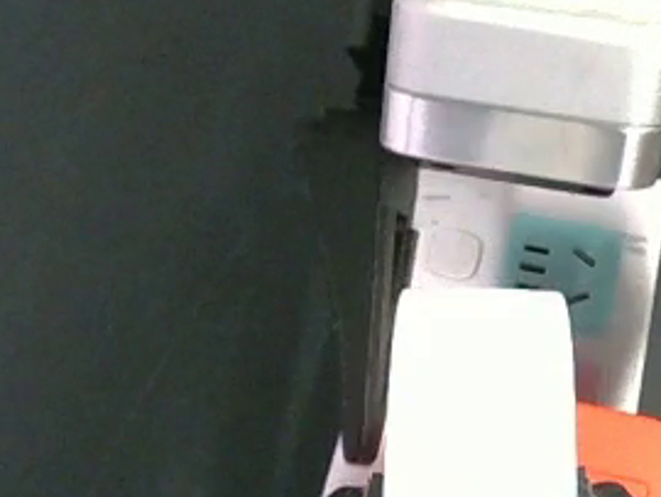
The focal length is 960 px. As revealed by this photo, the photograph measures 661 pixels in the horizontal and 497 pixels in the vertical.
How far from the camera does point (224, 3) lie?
0.374m

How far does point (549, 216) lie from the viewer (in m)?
0.267

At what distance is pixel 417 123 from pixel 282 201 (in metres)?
0.202

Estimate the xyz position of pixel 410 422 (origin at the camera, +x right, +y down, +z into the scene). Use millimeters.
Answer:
(7, 15, 86)

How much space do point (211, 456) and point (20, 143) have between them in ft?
0.450

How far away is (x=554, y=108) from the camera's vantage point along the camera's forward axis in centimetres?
12.7

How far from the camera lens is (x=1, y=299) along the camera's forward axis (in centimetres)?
33.3

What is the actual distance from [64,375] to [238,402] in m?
0.056

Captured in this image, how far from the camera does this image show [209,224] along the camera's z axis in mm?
334

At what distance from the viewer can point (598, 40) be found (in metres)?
0.123

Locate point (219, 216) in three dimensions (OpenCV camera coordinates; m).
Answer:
(-0.037, -0.011, 0.335)

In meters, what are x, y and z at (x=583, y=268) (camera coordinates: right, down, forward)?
(0.071, 0.006, 0.264)

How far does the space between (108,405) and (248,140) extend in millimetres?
101

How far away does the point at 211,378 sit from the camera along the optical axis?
311mm

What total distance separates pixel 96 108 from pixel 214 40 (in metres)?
0.049

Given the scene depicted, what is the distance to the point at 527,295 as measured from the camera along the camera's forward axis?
91 mm

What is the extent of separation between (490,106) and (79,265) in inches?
9.06

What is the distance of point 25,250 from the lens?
13.36 inches
